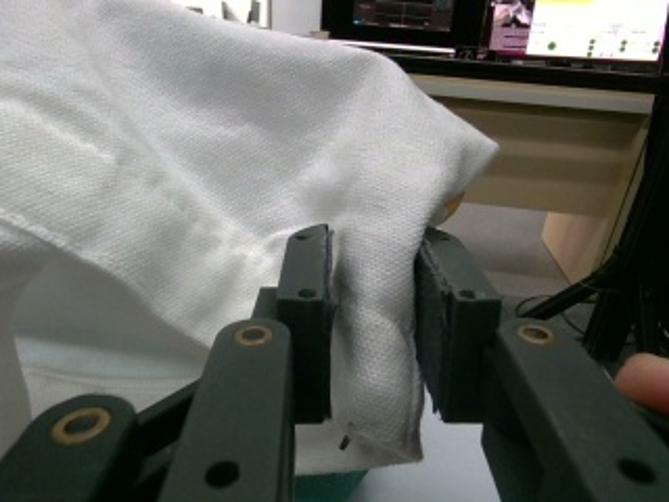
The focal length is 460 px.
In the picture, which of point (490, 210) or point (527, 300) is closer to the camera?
point (527, 300)

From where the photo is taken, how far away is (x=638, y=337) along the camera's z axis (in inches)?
47.09

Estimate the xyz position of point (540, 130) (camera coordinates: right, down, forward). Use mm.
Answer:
(678, -395, 1473)

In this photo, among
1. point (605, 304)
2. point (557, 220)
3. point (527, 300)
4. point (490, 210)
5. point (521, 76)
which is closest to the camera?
point (521, 76)

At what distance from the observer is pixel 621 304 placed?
4.172 ft

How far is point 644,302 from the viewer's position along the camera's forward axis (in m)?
1.203

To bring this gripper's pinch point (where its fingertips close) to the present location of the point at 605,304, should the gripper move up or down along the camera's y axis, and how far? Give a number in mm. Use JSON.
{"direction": "down", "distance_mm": 148}

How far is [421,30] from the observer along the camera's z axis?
1.716 metres

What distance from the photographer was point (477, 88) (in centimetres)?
143.1

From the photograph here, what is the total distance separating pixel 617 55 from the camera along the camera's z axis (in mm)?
1624

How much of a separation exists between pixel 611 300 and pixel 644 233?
226 millimetres

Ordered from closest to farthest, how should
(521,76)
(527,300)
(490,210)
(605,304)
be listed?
(521,76) → (605,304) → (527,300) → (490,210)

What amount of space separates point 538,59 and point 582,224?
662mm

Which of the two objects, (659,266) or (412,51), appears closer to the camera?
(659,266)

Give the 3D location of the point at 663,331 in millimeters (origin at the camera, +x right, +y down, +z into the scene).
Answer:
(901, 220, 1212)

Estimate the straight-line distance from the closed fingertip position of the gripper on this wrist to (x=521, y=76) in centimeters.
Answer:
114.1

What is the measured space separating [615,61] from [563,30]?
223 mm

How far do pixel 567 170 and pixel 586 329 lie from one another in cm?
53.4

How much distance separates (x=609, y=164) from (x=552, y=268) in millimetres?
567

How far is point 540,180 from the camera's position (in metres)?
1.551

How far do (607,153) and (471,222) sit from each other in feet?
2.914

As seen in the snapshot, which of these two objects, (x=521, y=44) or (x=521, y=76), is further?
(x=521, y=44)

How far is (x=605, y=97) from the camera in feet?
4.542

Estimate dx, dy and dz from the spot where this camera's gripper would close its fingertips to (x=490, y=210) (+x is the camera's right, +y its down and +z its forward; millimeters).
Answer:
(855, -234, 2388)

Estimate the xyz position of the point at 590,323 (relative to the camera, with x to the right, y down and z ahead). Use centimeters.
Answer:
(79.0, 22.2, 137.4)

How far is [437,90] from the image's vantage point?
1445 mm
